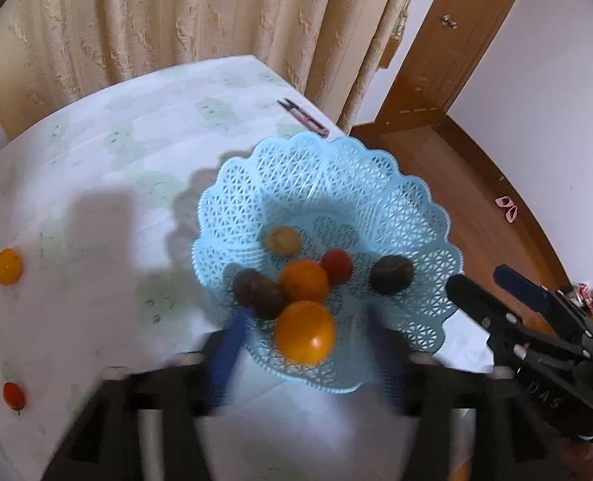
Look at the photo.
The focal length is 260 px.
If you measured from the camera, how much farther would the point at (439, 155) be than the pale-blue lattice plastic basket near (351, 176)?
142.3 centimetres

How much farther than the point at (311, 52) is the point at (521, 214) from the camera?
88.6 centimetres

closest to cam between the point at (353, 450) and the point at (278, 126)?
the point at (353, 450)

Say the depth of the point at (163, 84).
32.1 centimetres

Range to the point at (258, 129)?
29.7 centimetres

need distance the pale-blue lattice plastic basket near (351, 176) to the point at (278, 126)
13.0 centimetres

What's the distance between the point at (163, 84) and the point at (311, 52)?
51.4 centimetres

